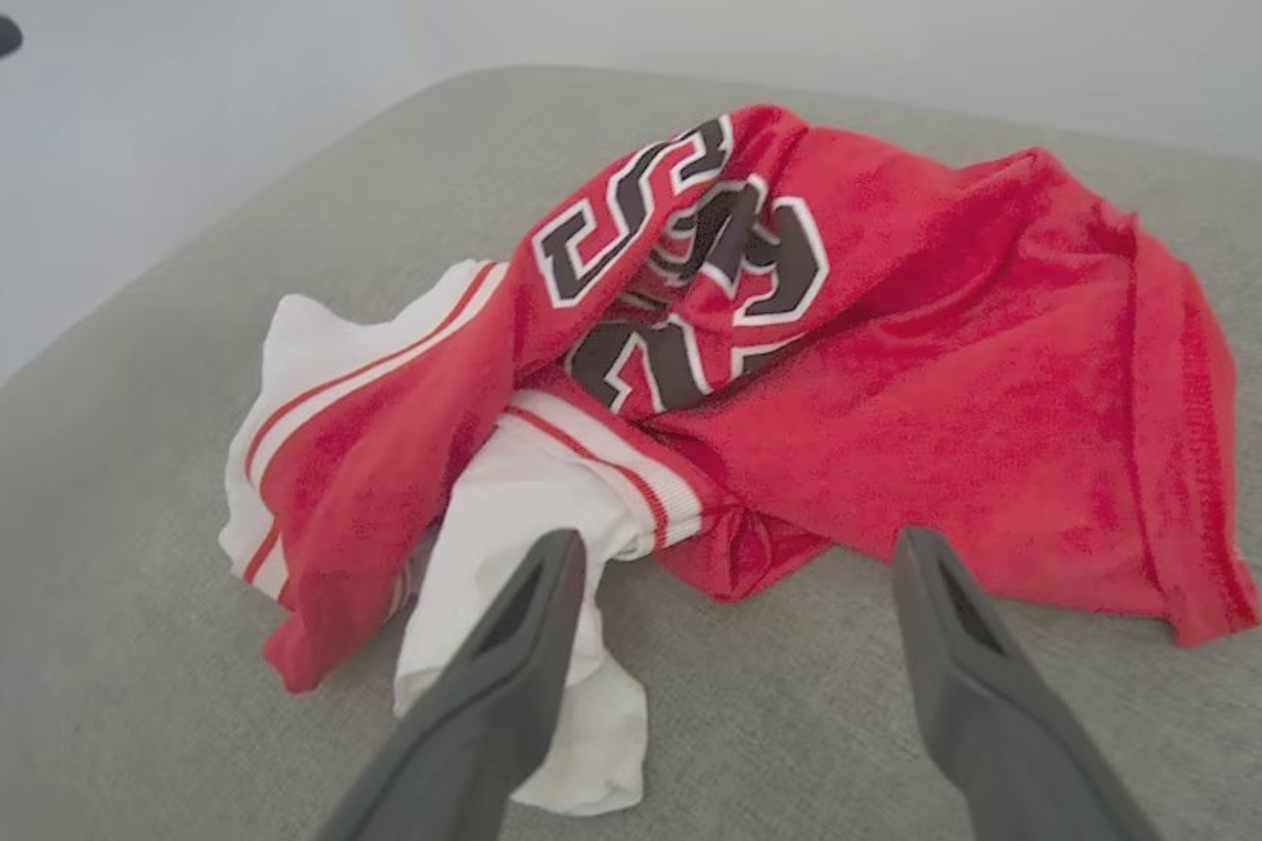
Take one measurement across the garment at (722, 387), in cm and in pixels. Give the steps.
True span ≈ 26.1 cm
Opposite edges: (252, 412), (1230, 361)
Span in pixels = √((1230 − 252)² + (412 − 361)²) = 979 px
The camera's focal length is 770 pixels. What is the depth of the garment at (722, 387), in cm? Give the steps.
Depth = focal length × true span ÷ span in pixels = 770 × 26.1 ÷ 979 = 20.5 cm
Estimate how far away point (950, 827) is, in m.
0.166
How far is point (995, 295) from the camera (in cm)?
21.3
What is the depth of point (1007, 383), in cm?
19.0
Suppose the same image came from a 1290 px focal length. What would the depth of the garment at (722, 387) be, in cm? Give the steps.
Depth = focal length × true span ÷ span in pixels = 1290 × 26.1 ÷ 979 = 34.4 cm
